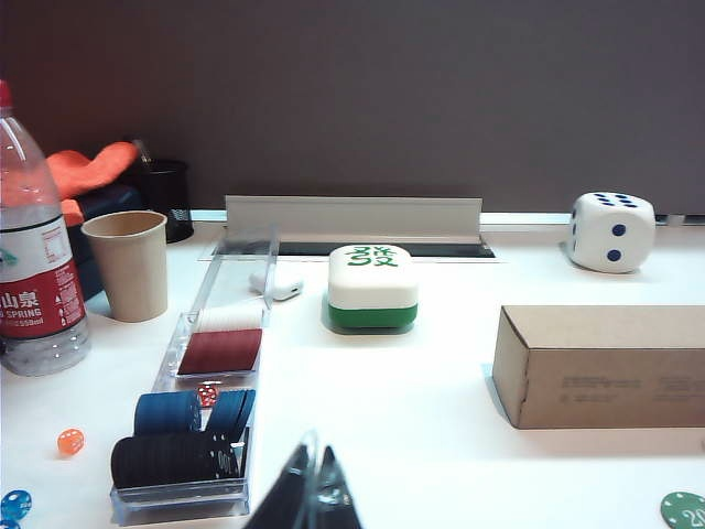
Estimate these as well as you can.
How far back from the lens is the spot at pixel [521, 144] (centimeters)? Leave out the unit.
72.0

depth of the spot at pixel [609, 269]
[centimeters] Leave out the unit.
61.3

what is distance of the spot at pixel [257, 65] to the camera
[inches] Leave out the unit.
26.3

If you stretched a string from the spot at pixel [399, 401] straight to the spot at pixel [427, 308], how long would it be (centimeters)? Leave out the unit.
15.9

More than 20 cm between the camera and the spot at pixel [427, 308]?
Yes.

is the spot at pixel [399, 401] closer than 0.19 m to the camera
No.

